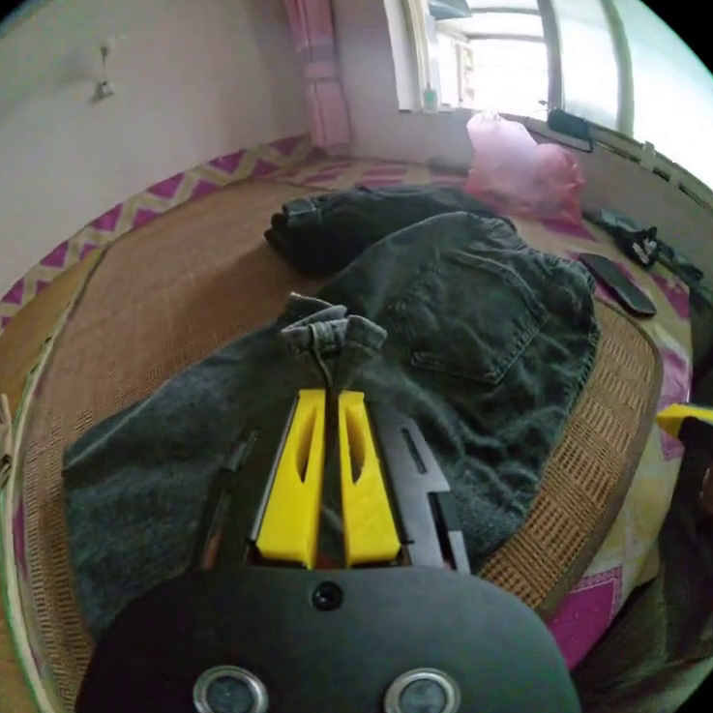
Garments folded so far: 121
- How far are the woven mat seen at (158,282) and the spot at (277,151) from each other? Reply in plain English.
- Roughly 157.5 cm in a straight line.
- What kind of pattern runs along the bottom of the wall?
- There is a zigzag pattern in purple and a pale cream colour.
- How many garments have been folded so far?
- So far, 121 garments have been folded.
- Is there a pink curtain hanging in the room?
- Yes, there is.
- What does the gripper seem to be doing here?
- It seems to be handling a pair of dark jeans, probably to fold them.
